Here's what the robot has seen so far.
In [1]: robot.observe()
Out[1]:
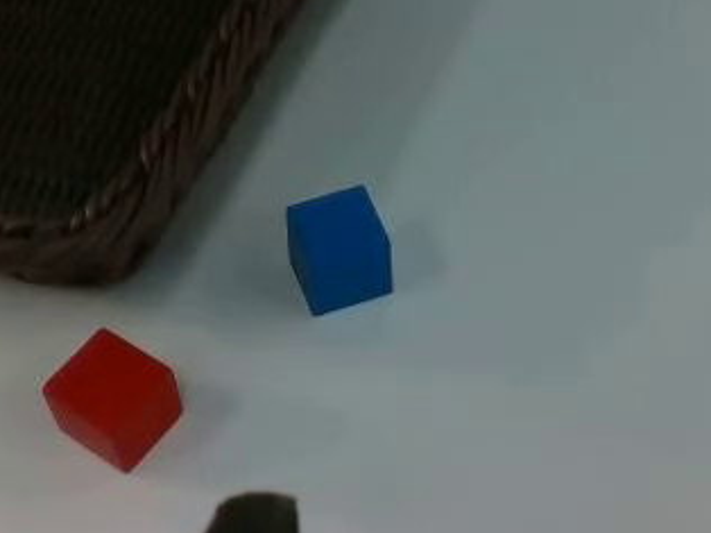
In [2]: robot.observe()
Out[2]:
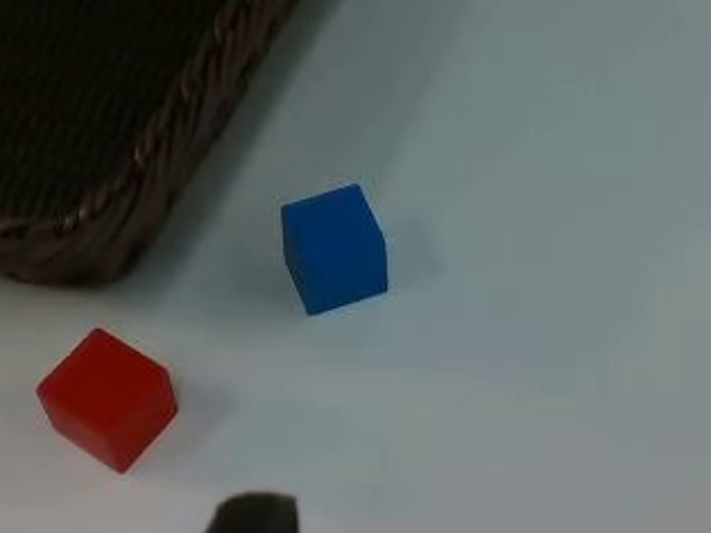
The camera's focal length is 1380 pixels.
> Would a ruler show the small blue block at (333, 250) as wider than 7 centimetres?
no
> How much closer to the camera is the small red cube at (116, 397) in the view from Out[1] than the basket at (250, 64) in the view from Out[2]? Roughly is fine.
8 centimetres
